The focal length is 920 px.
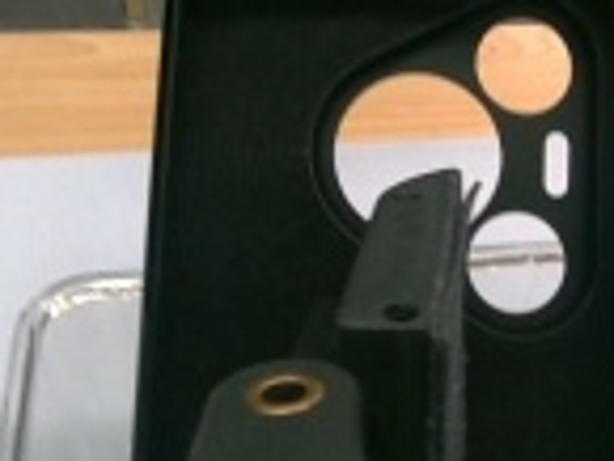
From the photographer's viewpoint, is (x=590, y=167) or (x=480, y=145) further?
(x=480, y=145)

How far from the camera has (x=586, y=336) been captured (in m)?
0.150

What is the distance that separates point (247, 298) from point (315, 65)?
0.041 meters

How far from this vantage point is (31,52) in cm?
36.0

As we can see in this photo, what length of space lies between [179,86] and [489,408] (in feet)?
0.239

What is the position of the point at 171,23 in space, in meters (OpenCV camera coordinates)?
(-0.021, -0.033, 0.151)

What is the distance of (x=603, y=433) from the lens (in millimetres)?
148

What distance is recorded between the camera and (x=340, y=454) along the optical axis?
66mm

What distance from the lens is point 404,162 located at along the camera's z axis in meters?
0.291

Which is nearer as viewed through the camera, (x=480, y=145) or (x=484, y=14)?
(x=484, y=14)

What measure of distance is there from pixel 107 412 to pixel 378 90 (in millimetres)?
146

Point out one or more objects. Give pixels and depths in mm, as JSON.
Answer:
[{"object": "phone case", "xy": [243, 302], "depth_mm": 146}]

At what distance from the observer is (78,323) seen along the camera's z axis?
0.246 metres

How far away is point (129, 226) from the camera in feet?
0.892

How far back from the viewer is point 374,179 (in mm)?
286

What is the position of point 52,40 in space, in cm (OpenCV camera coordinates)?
(-9.3, -7.2, 36.7)
